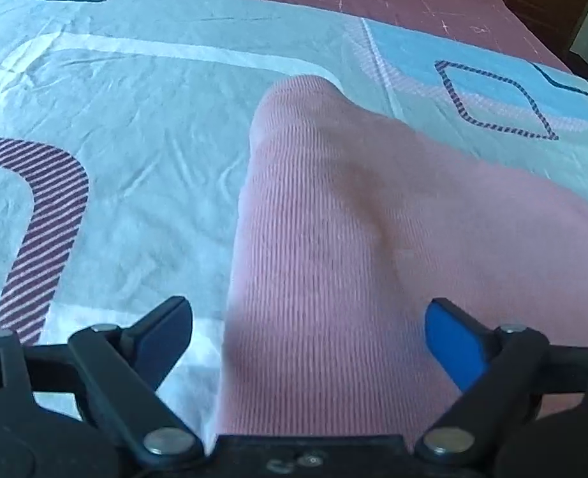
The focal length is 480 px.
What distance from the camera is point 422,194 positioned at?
21.9cm

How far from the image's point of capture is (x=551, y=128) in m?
0.381

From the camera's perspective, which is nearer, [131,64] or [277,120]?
[277,120]

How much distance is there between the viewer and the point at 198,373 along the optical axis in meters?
0.178

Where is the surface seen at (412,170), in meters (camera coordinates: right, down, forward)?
(0.059, -0.034, 0.231)

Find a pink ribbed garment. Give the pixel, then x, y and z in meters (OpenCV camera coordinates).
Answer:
[354,245], at (0.021, 0.002, 0.160)

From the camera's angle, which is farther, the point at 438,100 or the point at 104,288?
the point at 438,100

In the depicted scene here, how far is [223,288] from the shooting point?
0.207 meters

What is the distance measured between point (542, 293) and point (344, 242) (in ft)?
0.339

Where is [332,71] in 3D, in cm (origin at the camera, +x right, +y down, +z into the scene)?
(3.0, -13.0, 35.3)

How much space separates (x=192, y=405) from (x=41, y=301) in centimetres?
7.9

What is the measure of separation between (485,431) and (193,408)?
12.7cm

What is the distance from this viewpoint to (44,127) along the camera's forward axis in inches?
9.72

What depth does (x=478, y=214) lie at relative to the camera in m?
0.224

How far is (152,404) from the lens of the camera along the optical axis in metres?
0.072

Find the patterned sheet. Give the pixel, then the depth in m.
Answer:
[4,156], 0.225 m

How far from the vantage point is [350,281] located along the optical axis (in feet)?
0.494

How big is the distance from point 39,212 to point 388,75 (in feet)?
0.932

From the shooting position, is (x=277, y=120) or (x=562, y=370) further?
(x=277, y=120)
